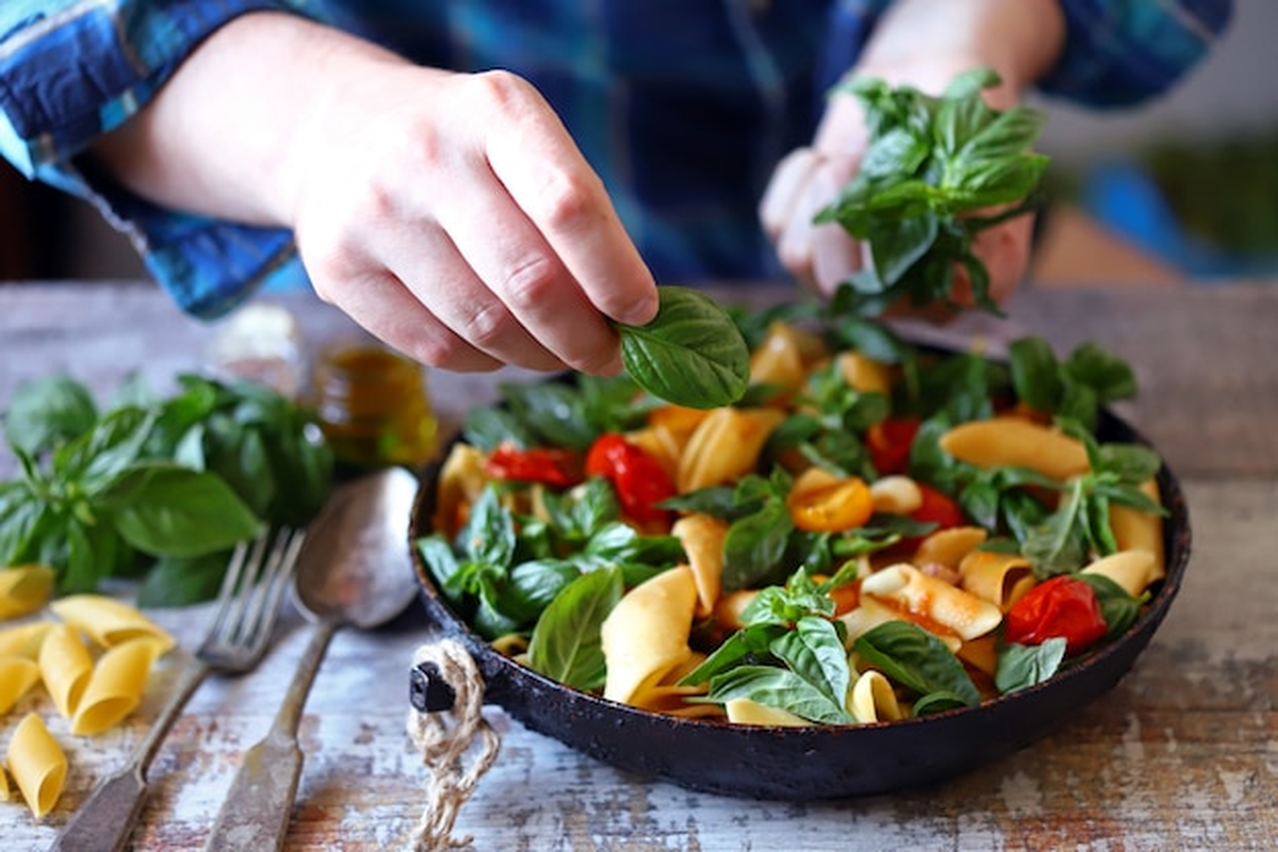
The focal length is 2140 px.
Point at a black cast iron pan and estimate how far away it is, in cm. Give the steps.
Pixel: (807, 748)
Opposite edges: (415, 699), (1132, 663)
Span in pixels = sqrt((1132 - 415)**2 + (699 - 663)**2) = 718 px
True span ~ 23.1 cm
Depth = focal length * true span / span in pixels = 2140 * 23.1 / 718 = 68.8 cm
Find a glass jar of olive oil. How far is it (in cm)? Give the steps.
Pixel: (374, 407)
Opposite edges: (327, 350), (419, 464)
Span in pixels = sqrt((419 - 327)**2 + (464 - 350)**2) = 146 px
True span ~ 6.3 cm
Depth = focal length * true span / span in pixels = 2140 * 6.3 / 146 = 92.3 cm
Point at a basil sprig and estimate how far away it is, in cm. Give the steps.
Pixel: (934, 186)
Opposite edges: (874, 313), (987, 70)
Span in pixels = sqrt((987 - 874)**2 + (313 - 70)**2) = 268 px
True span ~ 9.8 cm
Depth = focal length * true span / span in pixels = 2140 * 9.8 / 268 = 78.3 cm
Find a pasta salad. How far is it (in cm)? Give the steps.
Pixel: (807, 526)
Opposite edges: (415, 544), (1162, 513)
Span in pixels = sqrt((1162 - 415)**2 + (544 - 513)**2) = 748 px
True span ~ 26.8 cm
Depth = focal length * true span / span in pixels = 2140 * 26.8 / 748 = 76.7 cm
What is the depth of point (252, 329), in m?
1.003
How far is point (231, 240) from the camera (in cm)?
86.4
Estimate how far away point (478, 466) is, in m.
0.816
